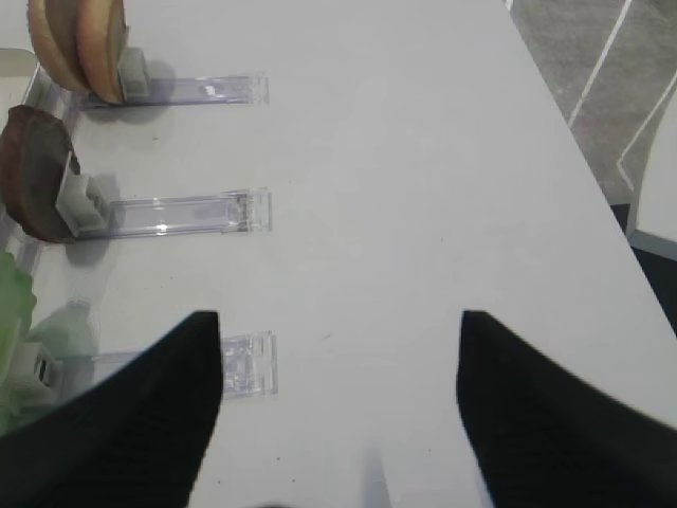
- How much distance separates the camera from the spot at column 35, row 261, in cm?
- About 33.2 cm.
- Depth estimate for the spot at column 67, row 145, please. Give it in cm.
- About 32.0 cm.
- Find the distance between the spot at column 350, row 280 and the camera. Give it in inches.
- About 13.5 in.
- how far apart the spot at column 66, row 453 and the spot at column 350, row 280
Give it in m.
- About 0.284 m.
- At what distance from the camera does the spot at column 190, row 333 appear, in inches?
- About 4.0 in.
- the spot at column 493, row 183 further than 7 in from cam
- Yes.
